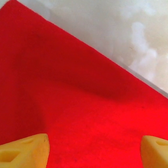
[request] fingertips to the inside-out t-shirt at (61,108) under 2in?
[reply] Yes
